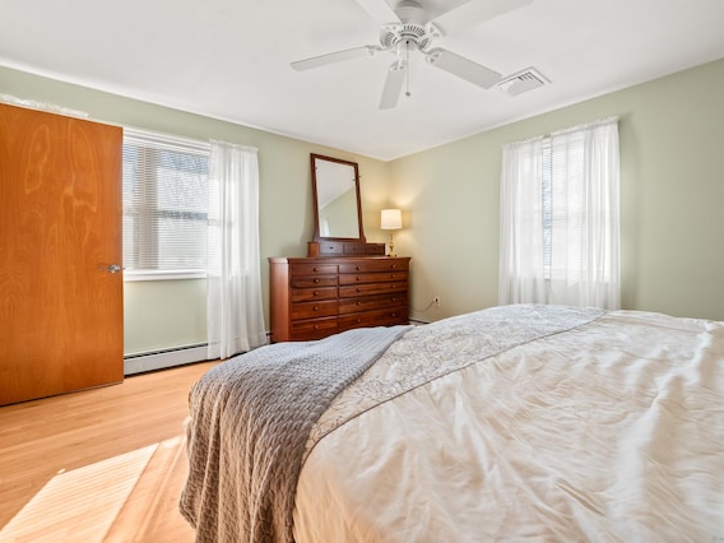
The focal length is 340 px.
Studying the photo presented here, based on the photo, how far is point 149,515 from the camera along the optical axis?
1422 mm

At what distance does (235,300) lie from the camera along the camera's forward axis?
11.5 ft

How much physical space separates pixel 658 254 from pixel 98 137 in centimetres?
449

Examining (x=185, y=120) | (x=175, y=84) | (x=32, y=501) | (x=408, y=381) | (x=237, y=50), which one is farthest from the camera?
(x=185, y=120)

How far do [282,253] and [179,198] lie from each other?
115cm

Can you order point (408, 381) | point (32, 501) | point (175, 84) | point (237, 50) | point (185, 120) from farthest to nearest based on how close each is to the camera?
1. point (185, 120)
2. point (175, 84)
3. point (237, 50)
4. point (32, 501)
5. point (408, 381)

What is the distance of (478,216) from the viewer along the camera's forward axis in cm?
380

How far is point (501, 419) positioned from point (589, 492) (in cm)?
25

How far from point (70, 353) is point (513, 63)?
3.93 meters

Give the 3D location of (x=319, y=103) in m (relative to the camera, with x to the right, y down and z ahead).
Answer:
(-0.38, -1.51, 3.09)

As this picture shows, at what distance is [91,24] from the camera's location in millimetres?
2100

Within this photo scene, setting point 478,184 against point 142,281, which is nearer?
point 142,281

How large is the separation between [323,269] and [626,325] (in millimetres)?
2631

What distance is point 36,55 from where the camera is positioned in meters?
2.43

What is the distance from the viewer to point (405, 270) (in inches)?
173

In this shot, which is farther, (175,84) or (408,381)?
(175,84)

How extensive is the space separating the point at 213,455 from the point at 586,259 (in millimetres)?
3093

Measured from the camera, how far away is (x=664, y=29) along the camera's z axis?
2.03 meters

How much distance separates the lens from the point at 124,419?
224 cm

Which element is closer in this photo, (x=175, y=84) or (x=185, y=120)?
(x=175, y=84)

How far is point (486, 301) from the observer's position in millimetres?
3746

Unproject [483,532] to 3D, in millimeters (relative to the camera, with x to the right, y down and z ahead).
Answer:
(168, 358, 466)

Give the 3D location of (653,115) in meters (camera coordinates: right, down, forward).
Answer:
(2.28, -1.22, 2.61)
